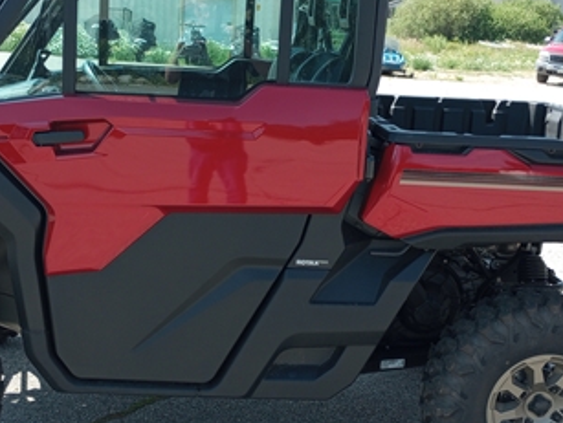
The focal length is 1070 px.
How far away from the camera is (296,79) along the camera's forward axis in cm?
392

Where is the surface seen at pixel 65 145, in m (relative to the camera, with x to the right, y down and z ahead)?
(-0.78, -0.24, 3.87)

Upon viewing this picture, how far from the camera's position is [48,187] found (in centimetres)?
390

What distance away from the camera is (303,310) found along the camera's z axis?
4.05m

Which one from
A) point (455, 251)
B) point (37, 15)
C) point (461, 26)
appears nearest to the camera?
point (37, 15)

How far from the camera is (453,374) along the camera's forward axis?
13.6ft

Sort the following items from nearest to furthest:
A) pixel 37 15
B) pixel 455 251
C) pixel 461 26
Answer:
pixel 37 15
pixel 455 251
pixel 461 26

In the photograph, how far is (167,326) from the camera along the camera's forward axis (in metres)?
4.04

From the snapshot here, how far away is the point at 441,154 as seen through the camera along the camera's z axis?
4048 millimetres

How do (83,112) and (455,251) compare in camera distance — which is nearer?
(83,112)

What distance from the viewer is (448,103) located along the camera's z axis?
5871 mm

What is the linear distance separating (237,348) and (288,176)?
2.27ft

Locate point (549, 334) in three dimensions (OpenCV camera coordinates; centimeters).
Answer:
(103, 47, 413)

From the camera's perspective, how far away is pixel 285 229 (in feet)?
13.2

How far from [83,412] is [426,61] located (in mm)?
32644

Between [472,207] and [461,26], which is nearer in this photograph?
[472,207]

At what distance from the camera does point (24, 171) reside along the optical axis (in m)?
3.88

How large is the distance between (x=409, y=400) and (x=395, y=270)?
1.46 metres

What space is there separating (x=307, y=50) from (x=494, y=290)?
1499 millimetres

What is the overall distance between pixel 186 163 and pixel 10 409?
184 cm

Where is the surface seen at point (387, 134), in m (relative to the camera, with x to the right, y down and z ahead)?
(0.41, -0.30, 4.16)

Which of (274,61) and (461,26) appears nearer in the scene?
(274,61)

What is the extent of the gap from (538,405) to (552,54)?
99.3 feet
